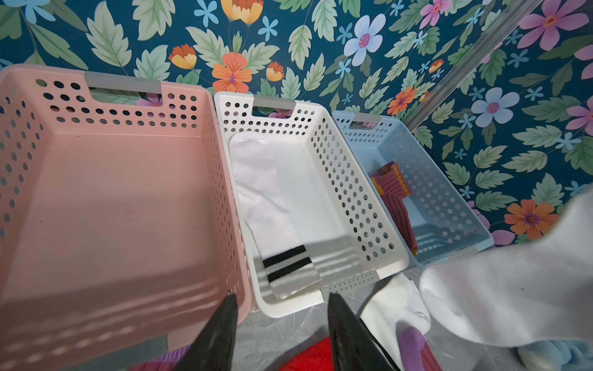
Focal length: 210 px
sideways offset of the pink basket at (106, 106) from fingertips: left 9.5in
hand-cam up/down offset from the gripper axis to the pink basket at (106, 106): up 2.1in
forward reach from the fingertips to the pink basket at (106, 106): 9.1in
